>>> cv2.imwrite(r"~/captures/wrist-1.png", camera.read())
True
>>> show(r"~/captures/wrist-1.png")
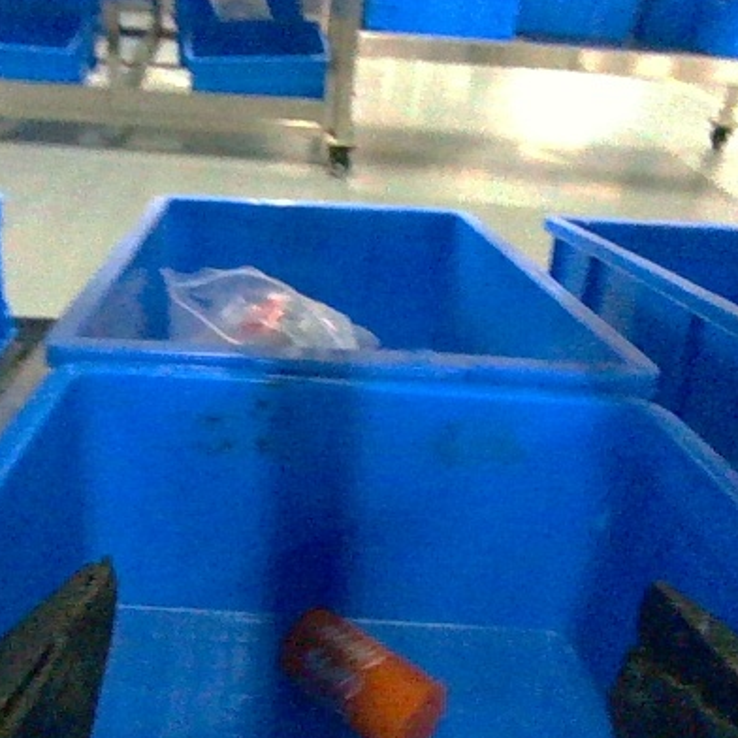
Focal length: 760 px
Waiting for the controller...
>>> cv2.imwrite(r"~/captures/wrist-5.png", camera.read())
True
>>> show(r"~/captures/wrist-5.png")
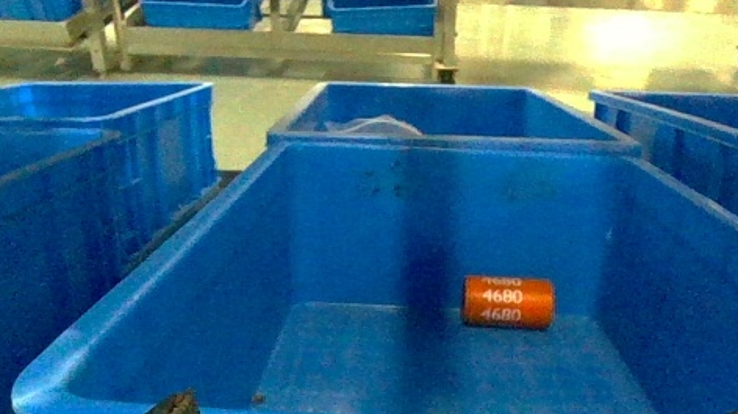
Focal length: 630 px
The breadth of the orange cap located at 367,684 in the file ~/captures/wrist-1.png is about 0.04 meters.
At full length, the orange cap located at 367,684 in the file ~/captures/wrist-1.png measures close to 0.09 meters.
